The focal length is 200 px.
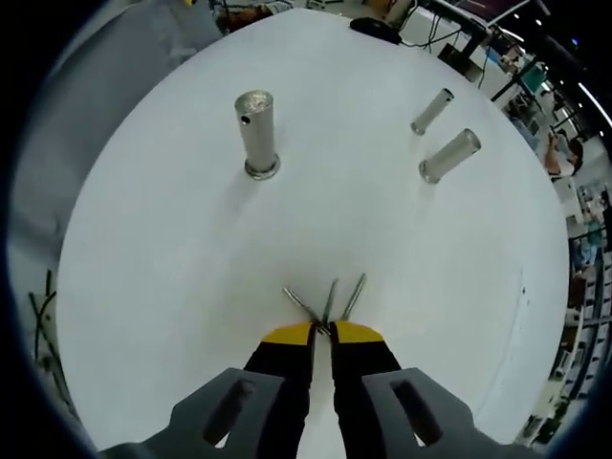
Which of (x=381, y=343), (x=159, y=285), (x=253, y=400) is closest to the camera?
(x=253, y=400)

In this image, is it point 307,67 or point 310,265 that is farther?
point 307,67

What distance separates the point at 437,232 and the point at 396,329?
90 mm

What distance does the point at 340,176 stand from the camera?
15.2cm

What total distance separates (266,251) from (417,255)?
11.6 cm

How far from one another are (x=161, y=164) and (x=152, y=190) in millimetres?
25

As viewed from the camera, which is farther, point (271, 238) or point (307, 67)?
point (307, 67)

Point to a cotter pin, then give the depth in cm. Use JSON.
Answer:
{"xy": [330, 304], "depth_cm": 13.0}

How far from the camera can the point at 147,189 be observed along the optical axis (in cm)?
12.4

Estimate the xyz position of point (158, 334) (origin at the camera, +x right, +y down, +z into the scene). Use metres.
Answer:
(-0.119, 0.076, 0.102)

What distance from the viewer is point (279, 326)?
12.1 centimetres

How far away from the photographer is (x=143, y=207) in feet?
0.40

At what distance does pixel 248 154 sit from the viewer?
0.385 feet

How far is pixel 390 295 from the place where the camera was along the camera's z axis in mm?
138

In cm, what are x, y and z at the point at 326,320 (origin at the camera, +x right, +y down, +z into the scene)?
(0.7, 5.9, 12.7)

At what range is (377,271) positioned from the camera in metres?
0.14

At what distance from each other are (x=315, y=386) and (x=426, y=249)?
13.9 centimetres

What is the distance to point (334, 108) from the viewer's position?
0.556ft
